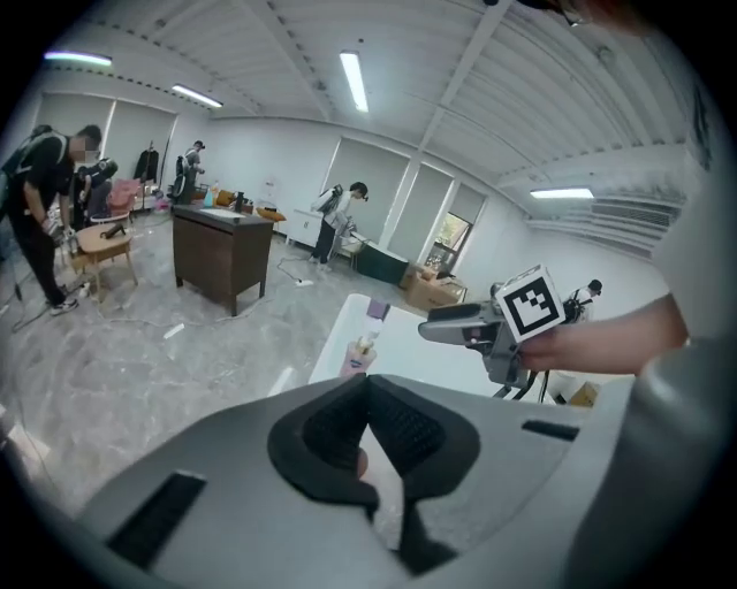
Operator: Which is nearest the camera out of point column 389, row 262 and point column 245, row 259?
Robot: Should be point column 245, row 259.
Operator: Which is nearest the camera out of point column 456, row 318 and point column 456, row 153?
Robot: Should be point column 456, row 318.
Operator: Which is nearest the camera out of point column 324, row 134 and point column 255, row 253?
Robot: Should be point column 255, row 253.
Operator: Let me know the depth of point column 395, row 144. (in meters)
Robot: I'd say 3.15 meters.
